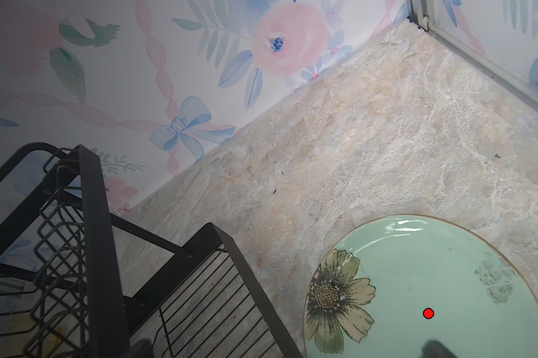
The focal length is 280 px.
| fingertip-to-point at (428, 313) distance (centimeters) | 22 |
